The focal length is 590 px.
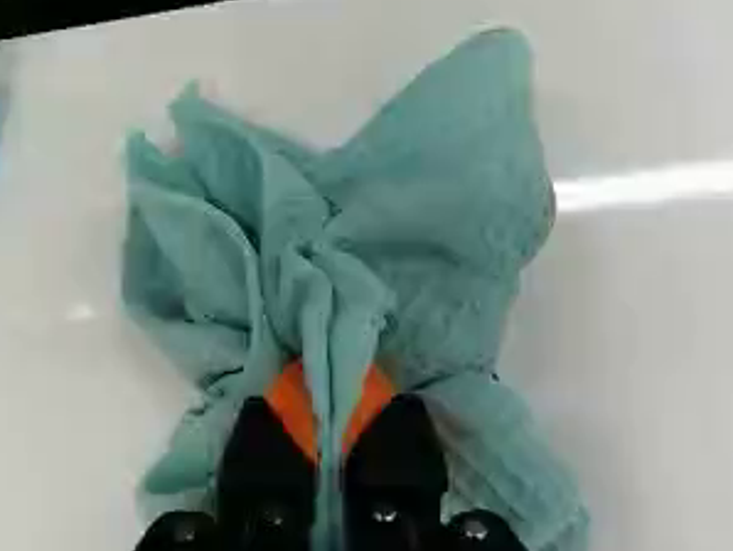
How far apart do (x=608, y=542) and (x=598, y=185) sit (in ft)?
0.444

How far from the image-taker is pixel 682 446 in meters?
0.221

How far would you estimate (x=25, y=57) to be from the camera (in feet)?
0.854

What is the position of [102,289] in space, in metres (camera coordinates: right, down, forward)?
(-0.110, 0.005, 0.235)

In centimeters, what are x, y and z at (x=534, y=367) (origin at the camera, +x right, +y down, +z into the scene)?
(6.3, 3.5, 22.8)

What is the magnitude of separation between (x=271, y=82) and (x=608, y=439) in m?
0.199

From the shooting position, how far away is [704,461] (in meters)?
0.220

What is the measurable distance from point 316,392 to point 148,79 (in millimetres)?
186

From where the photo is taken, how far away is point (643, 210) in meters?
0.243

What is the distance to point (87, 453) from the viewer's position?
22.0 cm

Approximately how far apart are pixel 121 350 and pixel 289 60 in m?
0.145

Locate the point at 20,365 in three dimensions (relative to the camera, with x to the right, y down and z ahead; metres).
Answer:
(-0.140, 0.036, 0.228)

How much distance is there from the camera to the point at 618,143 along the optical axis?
0.250 metres

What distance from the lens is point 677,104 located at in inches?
9.99

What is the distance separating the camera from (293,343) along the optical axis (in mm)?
156

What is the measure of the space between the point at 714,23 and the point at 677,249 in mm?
105

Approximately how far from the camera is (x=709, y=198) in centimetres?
24.4

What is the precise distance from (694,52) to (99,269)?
268 mm
